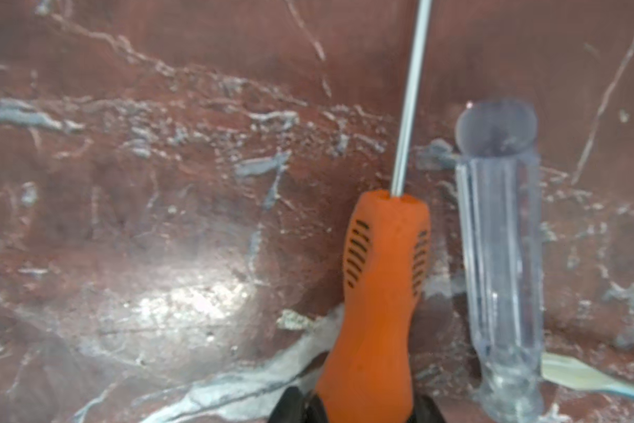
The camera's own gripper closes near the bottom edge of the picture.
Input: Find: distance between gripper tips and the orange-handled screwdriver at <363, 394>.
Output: 26 mm
